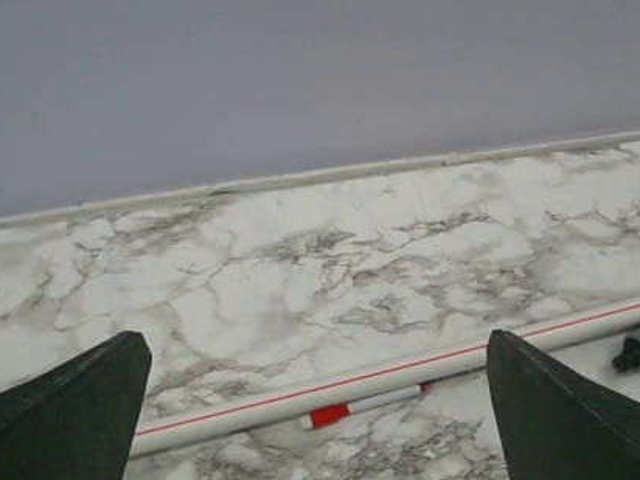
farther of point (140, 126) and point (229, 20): point (140, 126)
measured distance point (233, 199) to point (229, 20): 202 mm
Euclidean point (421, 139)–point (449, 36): 132 mm
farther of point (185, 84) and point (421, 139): point (421, 139)
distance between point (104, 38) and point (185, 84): 79 mm
